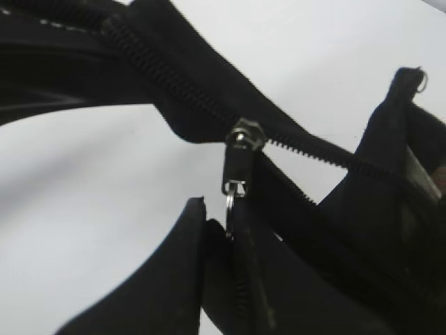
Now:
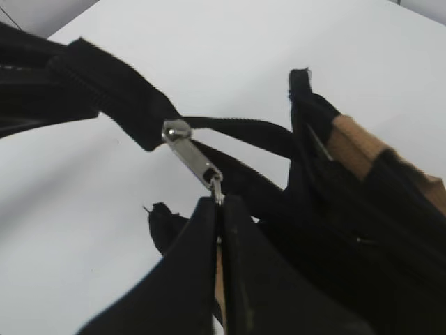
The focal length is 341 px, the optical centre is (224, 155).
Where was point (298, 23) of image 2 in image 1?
[347, 25]
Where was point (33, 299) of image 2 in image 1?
[33, 290]
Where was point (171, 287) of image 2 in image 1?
on the gripper
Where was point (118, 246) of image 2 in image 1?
[132, 244]
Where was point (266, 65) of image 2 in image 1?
[309, 66]
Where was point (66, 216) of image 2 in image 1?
[78, 204]
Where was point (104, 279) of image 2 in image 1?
[114, 279]
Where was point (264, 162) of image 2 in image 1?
[299, 171]
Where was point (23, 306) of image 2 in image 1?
[22, 296]
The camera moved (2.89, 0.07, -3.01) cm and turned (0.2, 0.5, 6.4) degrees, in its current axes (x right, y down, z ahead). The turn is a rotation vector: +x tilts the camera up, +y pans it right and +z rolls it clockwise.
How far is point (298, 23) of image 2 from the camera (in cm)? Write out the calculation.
Match in image 1: (347, 25)
Lens distortion: small
Corrected for the turn = (347, 25) rotated by (-0.2, -0.5, -6.4) degrees = (328, 14)
Shift in x = 328 - 298 = 30 px
Pixels from centre = 328 - 224 = 104 px
Depth = (focal length * move right - pixels from centre * move ahead) / shift = (341 * 2.89 - 104 * (-3.01)) / 30 = (985.49 - (-313.04)) / 30 = 1298.53 / 30 = 43.3 cm
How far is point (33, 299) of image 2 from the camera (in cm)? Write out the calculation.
Match in image 1: (33, 290)
Lens distortion: small
Corrected for the turn = (33, 290) rotated by (-0.2, -0.5, -6.4) degrees = (45, 313)
Shift in y = 313 - 299 = 14 px
Pixels from centre = 313 - 155 = 158 px
Depth = (focal length * move down - pixels from centre * move ahead) / shift = (341 * 0.07 - 158 * (-3.01)) / 14 = (23.87 - (-475.58)) / 14 = 499.45 / 14 = 35.7 cm
